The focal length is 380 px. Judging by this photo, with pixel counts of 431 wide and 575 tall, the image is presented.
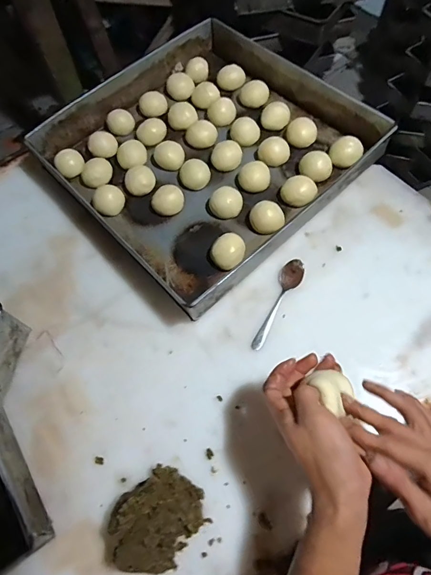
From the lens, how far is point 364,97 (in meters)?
1.82

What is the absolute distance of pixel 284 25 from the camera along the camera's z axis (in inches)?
43.29

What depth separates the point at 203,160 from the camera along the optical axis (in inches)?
23.99

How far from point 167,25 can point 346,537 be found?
5.597 feet

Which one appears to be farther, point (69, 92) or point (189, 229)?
point (69, 92)

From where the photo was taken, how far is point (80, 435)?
45.0 cm

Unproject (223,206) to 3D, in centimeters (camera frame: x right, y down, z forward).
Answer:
(1.2, -12.0, 55.3)

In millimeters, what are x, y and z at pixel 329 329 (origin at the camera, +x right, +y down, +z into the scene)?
(147, 54, 483)

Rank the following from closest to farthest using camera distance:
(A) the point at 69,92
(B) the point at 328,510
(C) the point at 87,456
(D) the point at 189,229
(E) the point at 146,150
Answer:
(B) the point at 328,510, (C) the point at 87,456, (D) the point at 189,229, (E) the point at 146,150, (A) the point at 69,92

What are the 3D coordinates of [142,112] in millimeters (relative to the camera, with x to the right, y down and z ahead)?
(-129, -309, 664)

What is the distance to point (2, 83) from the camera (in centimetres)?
189.6

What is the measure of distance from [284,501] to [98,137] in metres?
0.59

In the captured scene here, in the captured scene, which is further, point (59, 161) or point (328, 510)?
point (59, 161)

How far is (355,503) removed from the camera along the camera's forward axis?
0.29 m

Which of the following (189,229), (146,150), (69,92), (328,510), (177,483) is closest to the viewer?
(328,510)

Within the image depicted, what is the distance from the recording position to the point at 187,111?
2.072ft

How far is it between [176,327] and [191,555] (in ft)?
0.82

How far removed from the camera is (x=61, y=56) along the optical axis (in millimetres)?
1217

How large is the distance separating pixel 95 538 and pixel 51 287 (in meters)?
0.32

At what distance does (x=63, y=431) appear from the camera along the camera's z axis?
451mm

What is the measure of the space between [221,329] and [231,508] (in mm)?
203

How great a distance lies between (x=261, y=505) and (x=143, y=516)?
0.414 ft

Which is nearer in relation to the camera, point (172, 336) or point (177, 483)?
point (177, 483)
